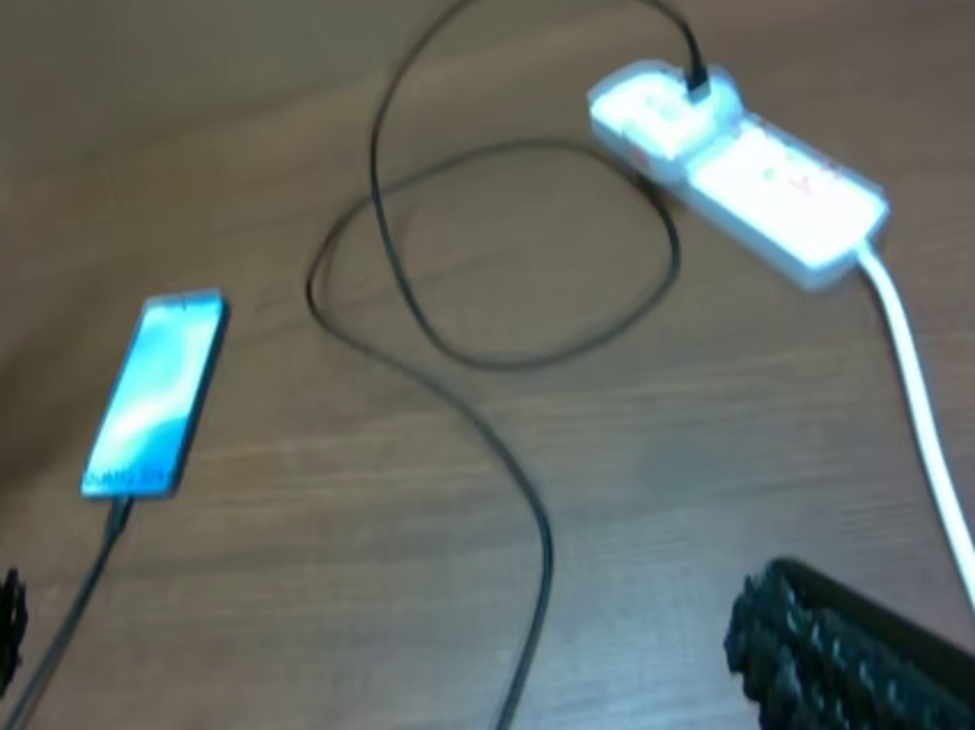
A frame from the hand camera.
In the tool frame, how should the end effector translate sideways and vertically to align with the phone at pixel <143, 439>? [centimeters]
17 cm to the left and 21 cm down
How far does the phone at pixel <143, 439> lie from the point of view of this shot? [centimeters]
50 cm
